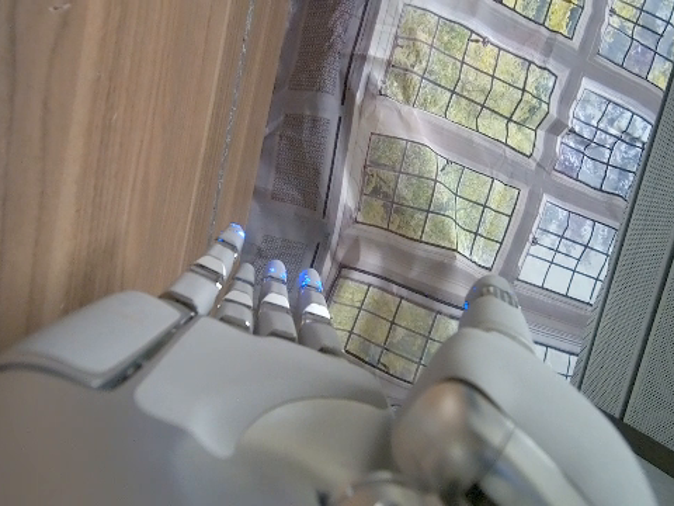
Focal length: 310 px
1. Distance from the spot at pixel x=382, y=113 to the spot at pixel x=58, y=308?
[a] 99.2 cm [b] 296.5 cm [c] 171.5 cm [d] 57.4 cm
[d]
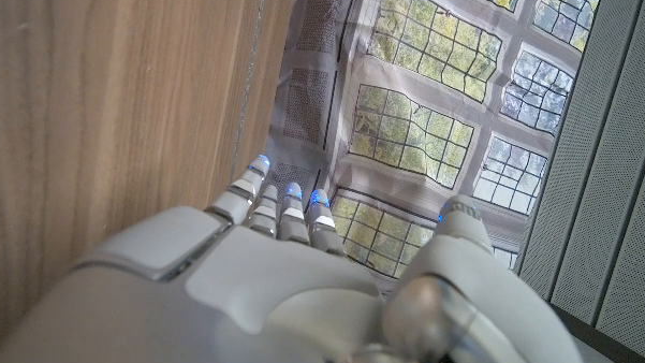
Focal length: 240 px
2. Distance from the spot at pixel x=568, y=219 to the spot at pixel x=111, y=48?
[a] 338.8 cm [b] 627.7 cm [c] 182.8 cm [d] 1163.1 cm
[c]
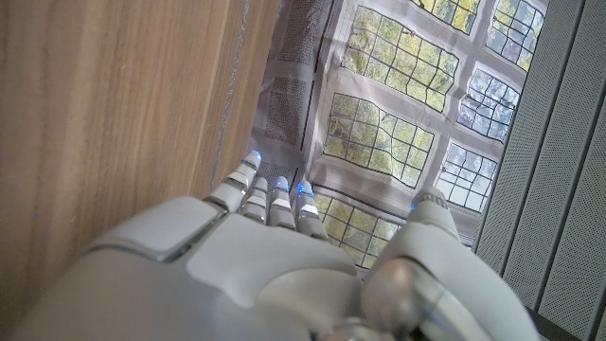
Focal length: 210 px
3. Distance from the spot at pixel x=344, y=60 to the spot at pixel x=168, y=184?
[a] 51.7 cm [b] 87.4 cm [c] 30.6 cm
[a]
